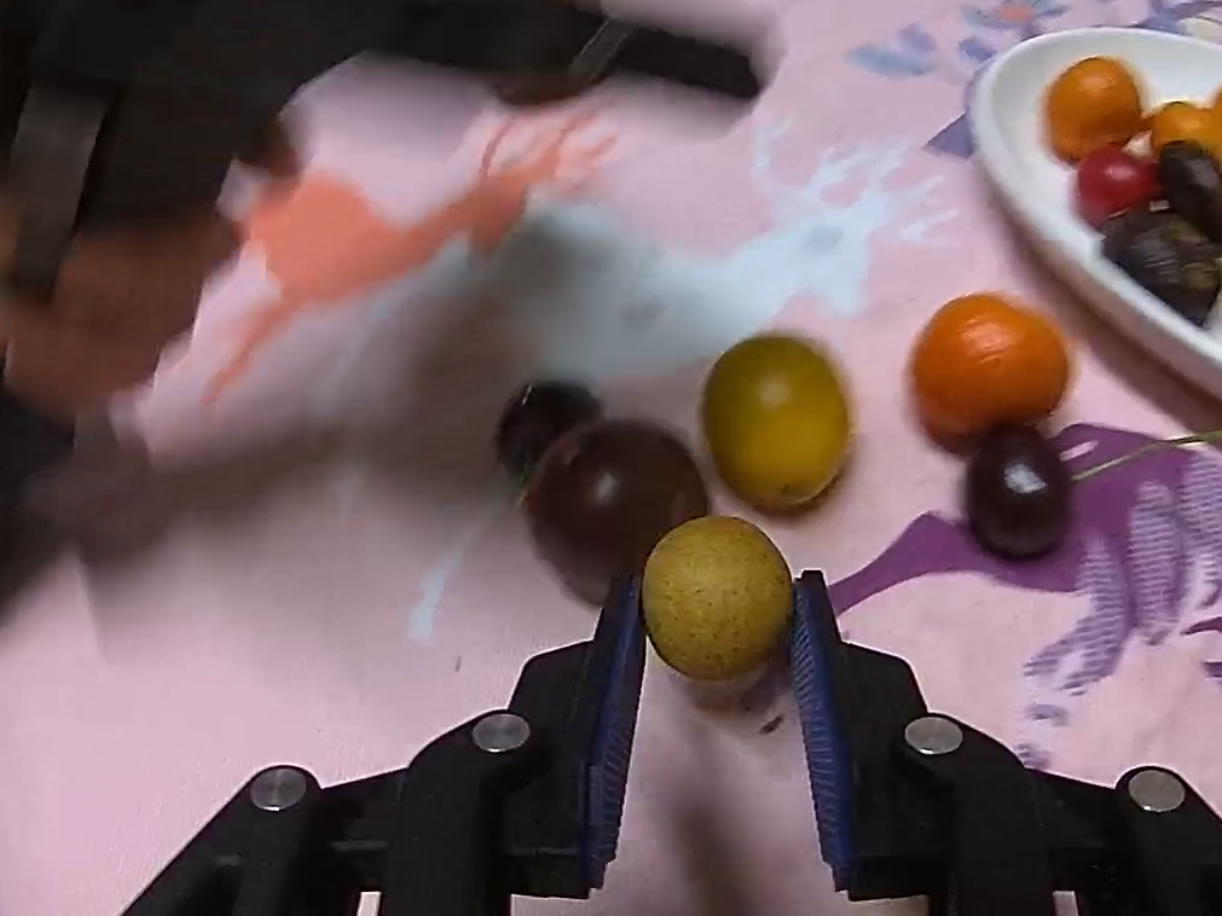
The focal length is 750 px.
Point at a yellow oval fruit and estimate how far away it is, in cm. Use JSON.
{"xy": [717, 589], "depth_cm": 11.5}
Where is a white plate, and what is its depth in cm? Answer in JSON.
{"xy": [1168, 65], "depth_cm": 28.3}
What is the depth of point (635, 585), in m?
0.120
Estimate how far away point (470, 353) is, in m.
0.228
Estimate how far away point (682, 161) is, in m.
0.286
